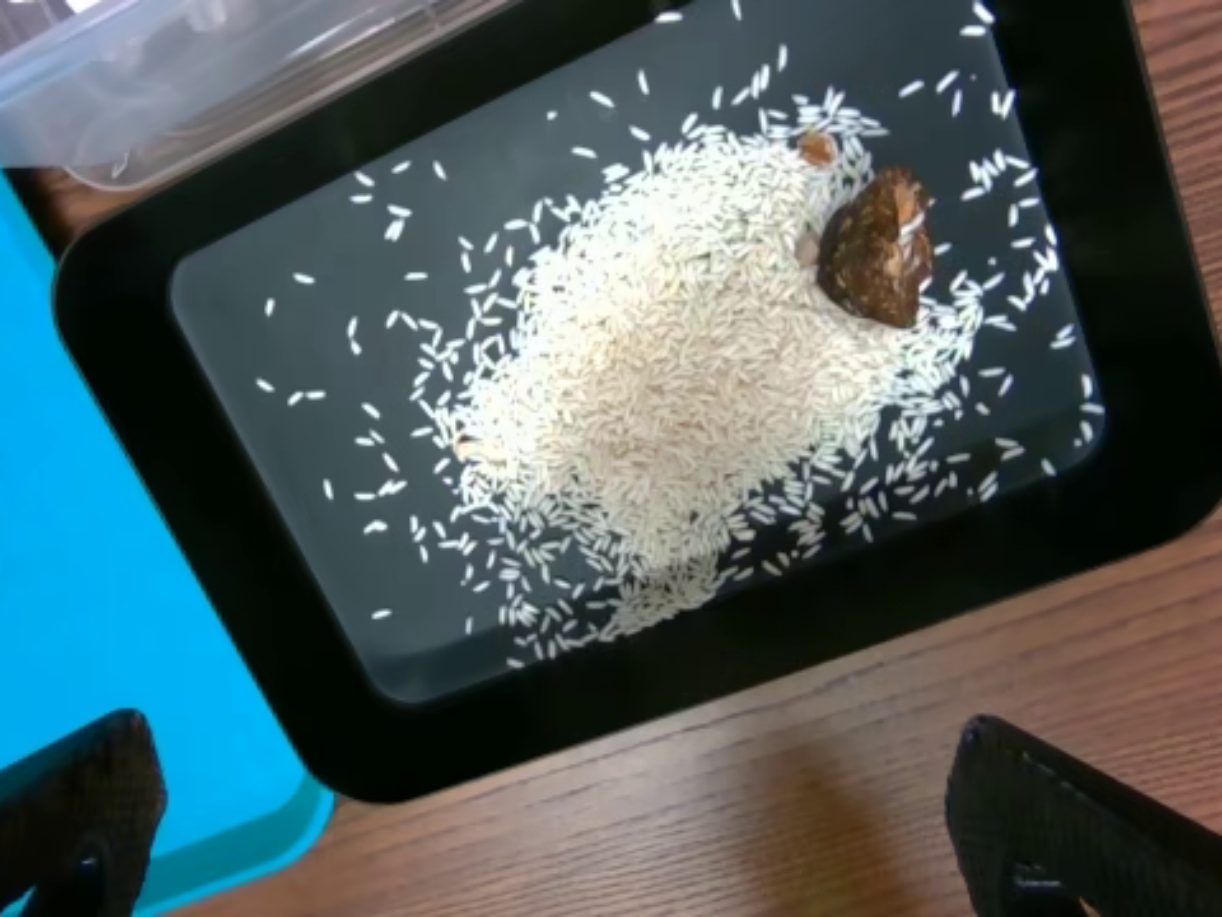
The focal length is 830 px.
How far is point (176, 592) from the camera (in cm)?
28.2
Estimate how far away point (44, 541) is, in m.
0.282
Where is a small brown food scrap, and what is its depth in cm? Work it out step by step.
Location: (877, 258)
Opposite edges: (856, 315), (906, 171)
Apparent size = sqrt((906 - 856)**2 + (315 - 171)**2) = 152 px
Actual size ~ 4.0 cm
Distance = focal length * actual size / apparent size = 830 * 4.0 / 152 = 21.8 cm
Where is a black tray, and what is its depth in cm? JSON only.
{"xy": [400, 734], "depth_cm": 27.7}
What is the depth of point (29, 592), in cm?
28.7
